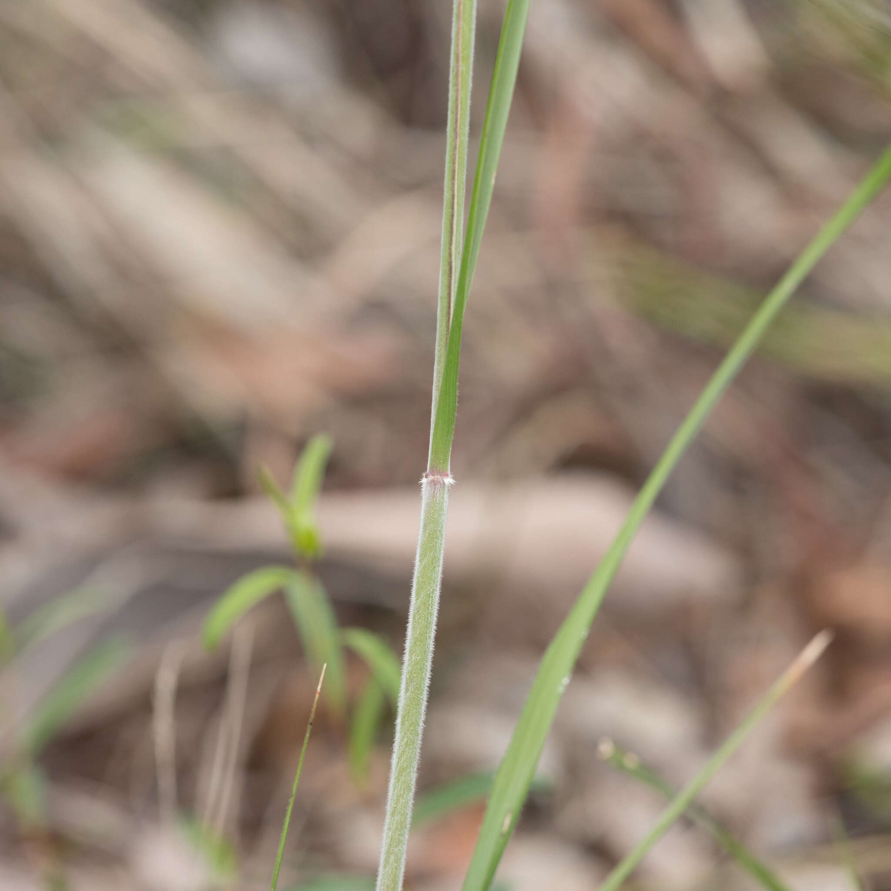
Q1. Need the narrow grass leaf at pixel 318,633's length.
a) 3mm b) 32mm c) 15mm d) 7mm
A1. b

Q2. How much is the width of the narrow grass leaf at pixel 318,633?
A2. 8mm.

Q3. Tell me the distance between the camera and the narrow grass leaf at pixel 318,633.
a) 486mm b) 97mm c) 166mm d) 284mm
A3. d

